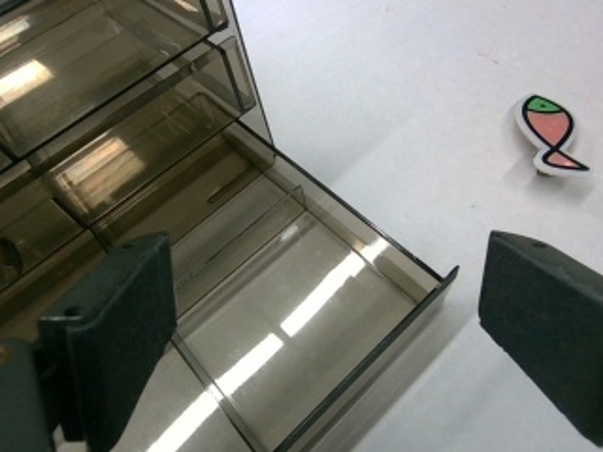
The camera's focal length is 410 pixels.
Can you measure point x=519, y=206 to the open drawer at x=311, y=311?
10.0 cm.
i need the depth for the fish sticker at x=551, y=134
18.2 cm.
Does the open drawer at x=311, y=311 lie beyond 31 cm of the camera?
No.
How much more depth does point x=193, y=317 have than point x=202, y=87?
2.4 cm.
